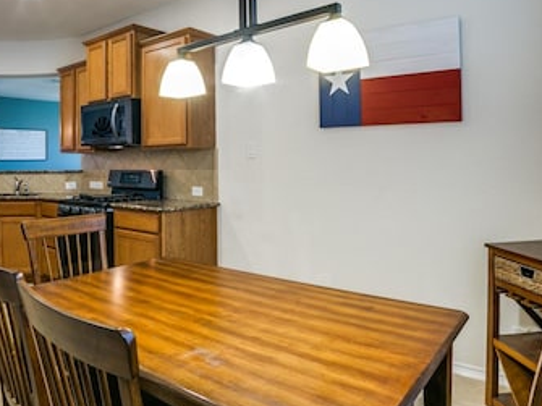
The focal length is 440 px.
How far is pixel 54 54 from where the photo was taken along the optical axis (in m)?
4.82

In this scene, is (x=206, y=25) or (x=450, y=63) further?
(x=206, y=25)

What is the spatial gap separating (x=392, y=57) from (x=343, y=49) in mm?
1451

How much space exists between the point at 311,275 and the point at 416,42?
165cm

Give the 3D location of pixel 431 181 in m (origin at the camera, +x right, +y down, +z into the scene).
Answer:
(0.93, -0.13, 2.66)

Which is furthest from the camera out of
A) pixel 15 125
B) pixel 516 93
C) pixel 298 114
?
pixel 15 125

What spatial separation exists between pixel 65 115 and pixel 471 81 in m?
3.92

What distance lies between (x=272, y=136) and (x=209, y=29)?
43.8 inches

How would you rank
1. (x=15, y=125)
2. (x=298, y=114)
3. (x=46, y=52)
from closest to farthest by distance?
(x=298, y=114) → (x=46, y=52) → (x=15, y=125)

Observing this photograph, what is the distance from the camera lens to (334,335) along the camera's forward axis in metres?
1.29

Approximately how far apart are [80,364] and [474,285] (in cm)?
227

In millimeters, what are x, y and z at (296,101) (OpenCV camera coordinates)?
(175, -733, 3100)

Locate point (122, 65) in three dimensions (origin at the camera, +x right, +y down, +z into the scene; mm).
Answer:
(-1326, -1224, 3711)

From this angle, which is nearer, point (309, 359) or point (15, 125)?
point (309, 359)

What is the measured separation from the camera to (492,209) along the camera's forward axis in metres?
2.51

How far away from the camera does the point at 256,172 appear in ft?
11.0

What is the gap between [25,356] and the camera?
1199mm

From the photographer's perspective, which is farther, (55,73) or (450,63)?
(55,73)

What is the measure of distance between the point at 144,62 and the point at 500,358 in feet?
10.6

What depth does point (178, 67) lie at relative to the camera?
5.64ft

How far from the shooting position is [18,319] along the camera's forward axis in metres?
1.13

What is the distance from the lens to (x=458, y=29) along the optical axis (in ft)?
8.15

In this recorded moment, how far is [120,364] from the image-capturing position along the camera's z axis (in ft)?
2.52
